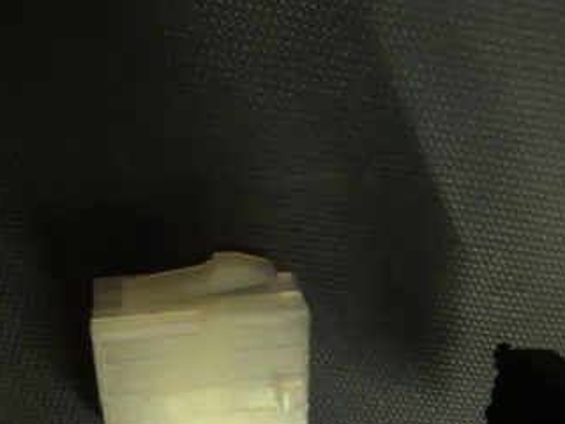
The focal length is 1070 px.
Q1. the depth at the spot at pixel (458, 281)?
A1. 14.1 cm

Q2. Work out how far the spot at pixel (246, 235) is from the camera's viewpoint.
A2. 13.3 cm

Q3. How far is the spot at pixel (458, 281) away from the spot at pixel (34, 287)?
A3. 5.4 cm

Q4. Roughly how far is the spot at pixel (246, 235) from the spot at pixel (23, 121) in the actual scene?
A4. 3.0 cm

Q5. If I'm looking through this camera, how far away is the spot at pixel (23, 121)?
A5. 12.2 cm

Q6. How much distance separates the camera from the spot at pixel (392, 301)?
A6. 14.0 cm

Q7. Say the depth of the spot at pixel (34, 287).
A7. 13.1 cm

